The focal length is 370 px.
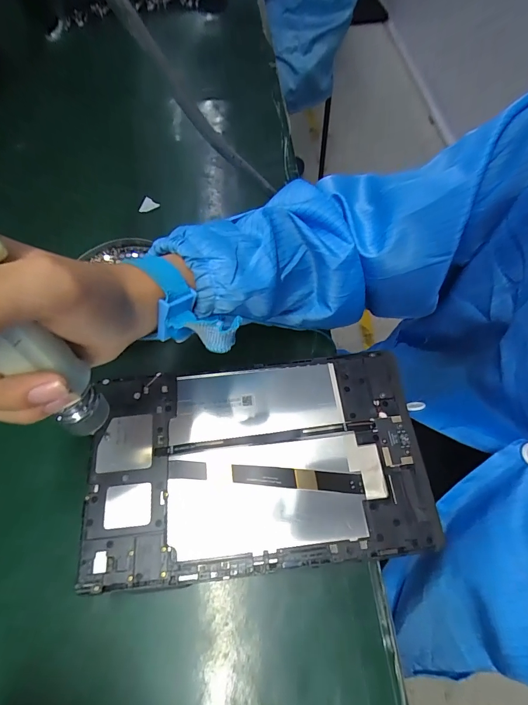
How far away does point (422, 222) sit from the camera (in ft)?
0.87

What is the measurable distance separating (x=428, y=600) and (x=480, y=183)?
0.34 meters

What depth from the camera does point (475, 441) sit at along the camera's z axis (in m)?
0.29

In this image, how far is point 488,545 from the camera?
264 millimetres

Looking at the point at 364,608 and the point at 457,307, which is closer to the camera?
the point at 364,608

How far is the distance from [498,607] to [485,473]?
0.09m

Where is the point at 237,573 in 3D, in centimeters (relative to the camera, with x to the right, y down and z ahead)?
(-1.8, 14.7, 24.4)

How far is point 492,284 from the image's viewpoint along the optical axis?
0.29 meters

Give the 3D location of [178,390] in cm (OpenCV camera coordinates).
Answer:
(-7.0, 3.1, 29.9)

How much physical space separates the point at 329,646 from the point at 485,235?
305 mm

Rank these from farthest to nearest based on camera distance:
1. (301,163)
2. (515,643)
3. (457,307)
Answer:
(301,163)
(457,307)
(515,643)

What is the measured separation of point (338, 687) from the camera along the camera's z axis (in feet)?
0.78

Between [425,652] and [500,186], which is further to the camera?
[425,652]

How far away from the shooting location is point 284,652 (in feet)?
0.81

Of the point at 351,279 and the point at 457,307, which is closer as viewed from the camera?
the point at 351,279

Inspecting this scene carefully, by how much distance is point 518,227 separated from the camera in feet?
0.81

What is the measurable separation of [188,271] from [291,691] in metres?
0.28

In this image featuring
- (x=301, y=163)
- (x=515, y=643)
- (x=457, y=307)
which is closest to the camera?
(x=515, y=643)

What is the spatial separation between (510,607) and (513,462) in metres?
0.09

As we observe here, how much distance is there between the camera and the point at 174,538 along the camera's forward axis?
25.3 centimetres

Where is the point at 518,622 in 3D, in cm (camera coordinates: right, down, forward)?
(16.3, 17.3, 23.5)

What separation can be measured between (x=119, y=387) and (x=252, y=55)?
0.58 metres

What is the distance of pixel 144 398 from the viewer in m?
0.29
